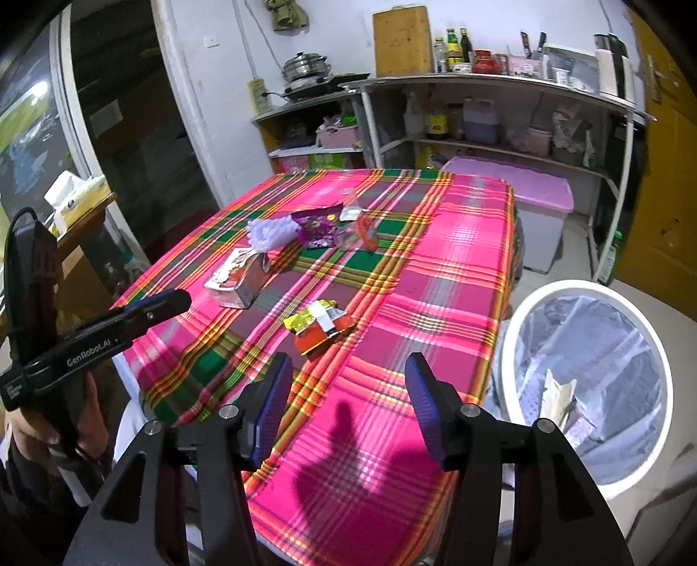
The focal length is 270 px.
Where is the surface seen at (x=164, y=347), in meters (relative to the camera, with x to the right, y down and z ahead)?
(-0.222, 0.066, 0.266)

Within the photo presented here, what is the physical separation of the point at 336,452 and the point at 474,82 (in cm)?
105.6

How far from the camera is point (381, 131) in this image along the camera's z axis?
1.021m

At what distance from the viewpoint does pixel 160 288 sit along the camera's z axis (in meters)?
0.378

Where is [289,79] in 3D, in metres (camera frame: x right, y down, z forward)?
(-0.347, -1.285, 1.202)

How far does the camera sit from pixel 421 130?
3.577 feet

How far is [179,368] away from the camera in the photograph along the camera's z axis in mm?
238

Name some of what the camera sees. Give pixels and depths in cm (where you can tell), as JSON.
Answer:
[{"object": "white tissue ball", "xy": [270, 233], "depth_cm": 28.3}, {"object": "white bin", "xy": [644, 335]}, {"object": "pink-lidded box", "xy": [522, 187], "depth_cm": 74.2}, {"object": "purple wrapper", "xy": [316, 226], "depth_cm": 31.8}, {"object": "flattened strawberry carton", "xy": [240, 278], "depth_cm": 27.7}, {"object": "table", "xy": [458, 244], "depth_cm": 28.8}]

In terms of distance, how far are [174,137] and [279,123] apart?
202.9 centimetres

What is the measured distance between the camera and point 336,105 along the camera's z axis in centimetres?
105.3

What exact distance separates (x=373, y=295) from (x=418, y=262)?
65mm

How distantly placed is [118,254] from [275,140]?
109.1cm

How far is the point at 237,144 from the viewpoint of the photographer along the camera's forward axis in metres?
1.240

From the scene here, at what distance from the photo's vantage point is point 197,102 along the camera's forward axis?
37.98 inches

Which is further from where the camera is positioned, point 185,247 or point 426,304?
point 185,247

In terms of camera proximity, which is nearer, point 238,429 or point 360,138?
point 238,429

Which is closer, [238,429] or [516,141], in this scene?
[238,429]

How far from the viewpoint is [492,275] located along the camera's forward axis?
242 mm
